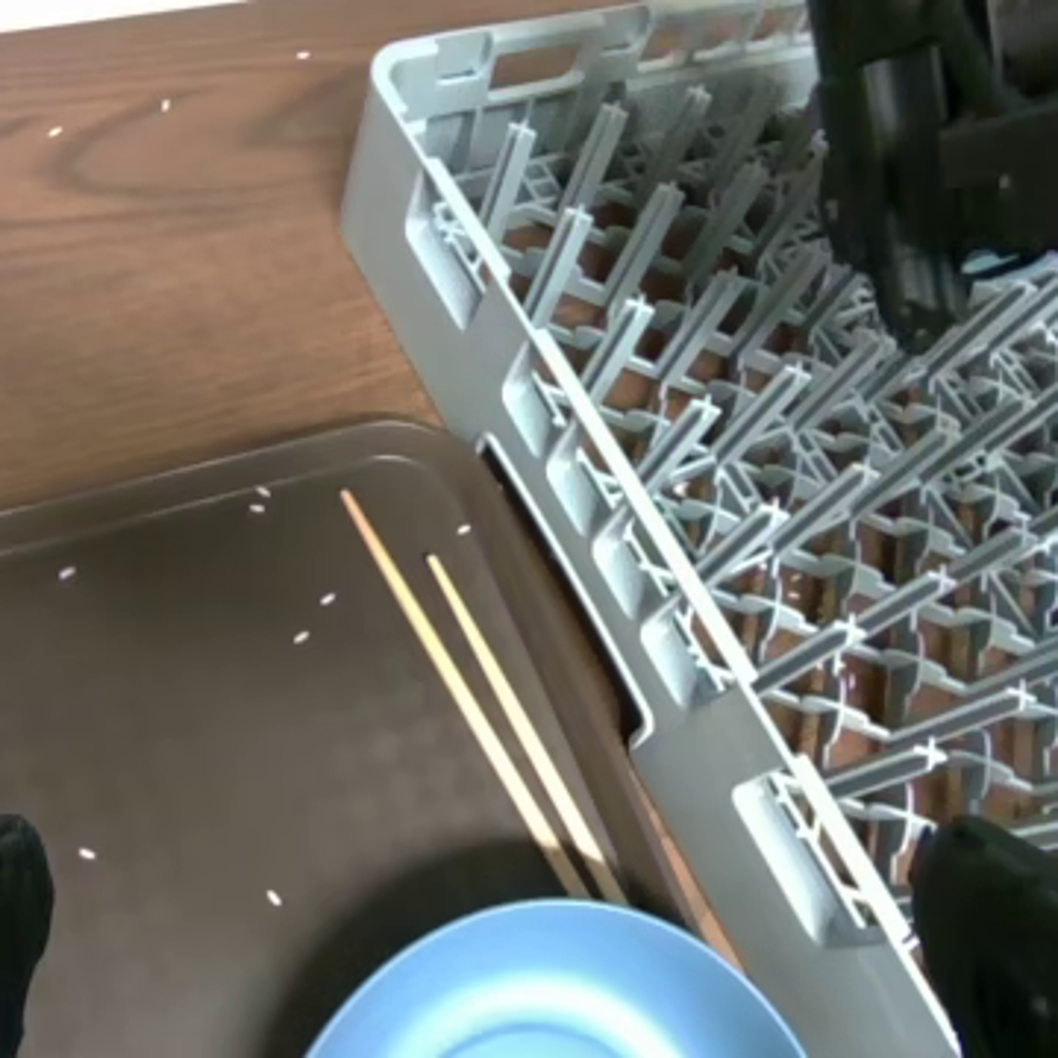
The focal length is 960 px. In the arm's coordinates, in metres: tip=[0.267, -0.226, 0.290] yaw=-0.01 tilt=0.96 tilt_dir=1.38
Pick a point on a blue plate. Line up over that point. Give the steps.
Blue plate: at (551, 980)
Where the gripper would land: (284, 978)
Gap right in the picture ≈ 0.094 m
Gap up in the picture ≈ 0.001 m
Picture right, in the arm's axes = (cos(yaw), sin(yaw)) = (cos(-0.01), sin(-0.01)) = (1.000, -0.010)
Picture up, in the arm's axes = (-sin(yaw), cos(yaw)) = (0.010, 1.000)
Move = gap right × picture right + gap up × picture up = 0.094 × (1.000, -0.010) + 0.001 × (0.010, 1.000) = (0.094, 0.000) m
New position = tip + move = (0.267, -0.226) + (0.094, 0.000) = (0.361, -0.226) m
Distance to move = √(0.094² + 0.000²) = 0.094 m
Lined up to begin with (within 0.02 m)? 0.094 ≥ 0.02, so no
